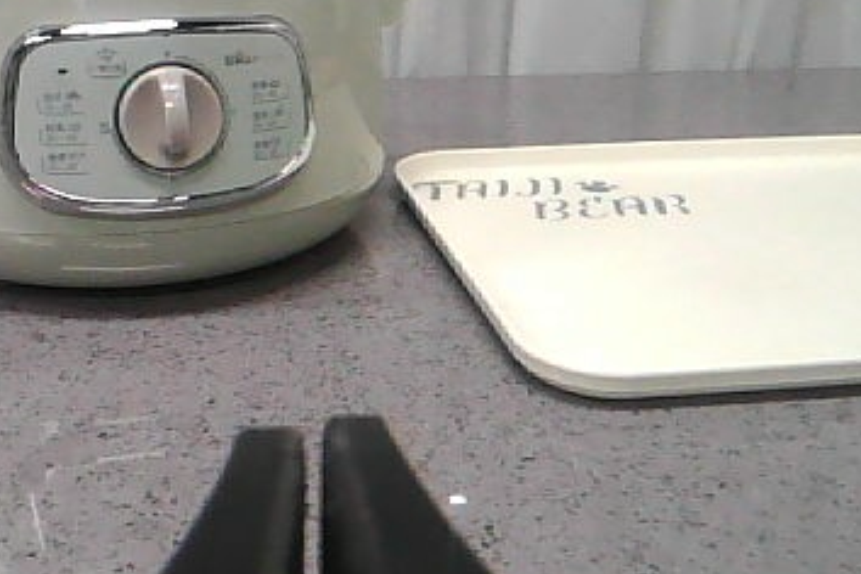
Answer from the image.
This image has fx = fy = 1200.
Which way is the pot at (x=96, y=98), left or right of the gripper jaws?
Left.

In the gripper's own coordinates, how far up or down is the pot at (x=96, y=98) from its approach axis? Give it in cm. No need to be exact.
Down by 6 cm.

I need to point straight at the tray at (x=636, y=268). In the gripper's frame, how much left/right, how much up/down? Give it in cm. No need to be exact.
Right by 15 cm; down by 15 cm.

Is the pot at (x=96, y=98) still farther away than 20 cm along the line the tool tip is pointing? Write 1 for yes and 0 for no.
1

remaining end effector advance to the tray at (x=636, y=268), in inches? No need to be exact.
15 in.

